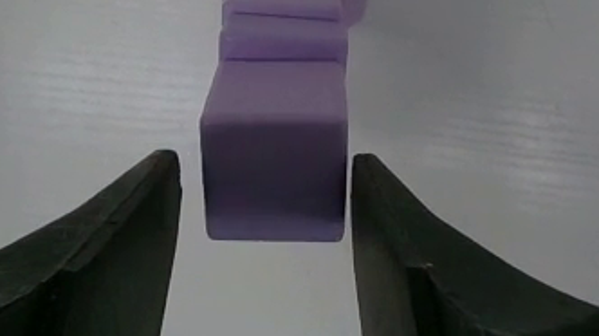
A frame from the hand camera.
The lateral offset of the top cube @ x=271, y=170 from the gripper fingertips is 0.2 centimetres right.
